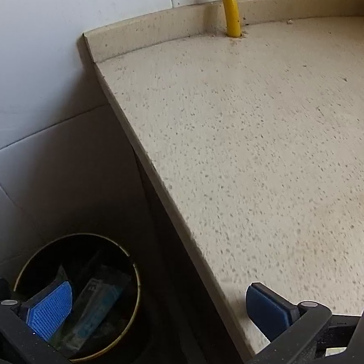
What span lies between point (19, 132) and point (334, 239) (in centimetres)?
40.5

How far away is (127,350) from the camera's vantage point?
1.418 ft

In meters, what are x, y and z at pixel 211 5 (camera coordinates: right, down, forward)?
(0.043, -0.243, 0.375)

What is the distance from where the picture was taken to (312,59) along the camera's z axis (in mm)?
331

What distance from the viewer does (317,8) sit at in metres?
0.433

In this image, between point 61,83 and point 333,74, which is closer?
point 333,74

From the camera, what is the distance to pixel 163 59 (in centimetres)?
34.7

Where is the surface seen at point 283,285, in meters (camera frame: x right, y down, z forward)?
(0.057, 0.056, 0.159)

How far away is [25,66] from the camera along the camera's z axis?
13.32 inches

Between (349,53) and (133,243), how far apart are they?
563mm

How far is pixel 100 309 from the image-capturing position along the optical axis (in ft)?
1.479

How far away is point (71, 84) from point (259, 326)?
1.233 ft

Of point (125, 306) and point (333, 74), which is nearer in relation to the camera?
point (333, 74)

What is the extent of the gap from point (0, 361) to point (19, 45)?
0.371 m

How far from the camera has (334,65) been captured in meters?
0.323

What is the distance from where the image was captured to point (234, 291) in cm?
15.9

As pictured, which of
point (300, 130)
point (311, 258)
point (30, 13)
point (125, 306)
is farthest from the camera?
point (125, 306)

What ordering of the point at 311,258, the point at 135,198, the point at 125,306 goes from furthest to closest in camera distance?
the point at 135,198 > the point at 125,306 > the point at 311,258

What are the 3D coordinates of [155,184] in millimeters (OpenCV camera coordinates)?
(-19, 1, 229)

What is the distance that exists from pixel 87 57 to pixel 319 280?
364 millimetres

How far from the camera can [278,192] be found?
0.664ft

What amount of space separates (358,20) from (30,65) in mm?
550

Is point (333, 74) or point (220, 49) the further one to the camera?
point (220, 49)
